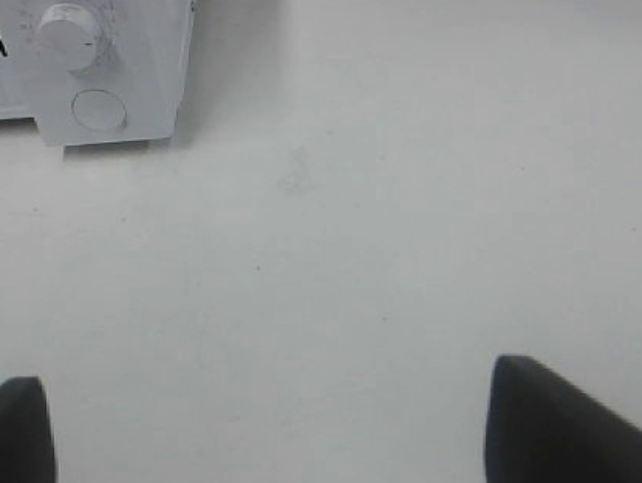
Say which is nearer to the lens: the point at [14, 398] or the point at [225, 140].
Should be the point at [14, 398].
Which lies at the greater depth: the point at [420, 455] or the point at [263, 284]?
The point at [263, 284] is further away.
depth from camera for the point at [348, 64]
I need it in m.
0.60 meters from the camera.
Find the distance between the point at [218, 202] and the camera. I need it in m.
It's about 0.50 meters away.
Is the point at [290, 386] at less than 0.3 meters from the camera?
Nope.
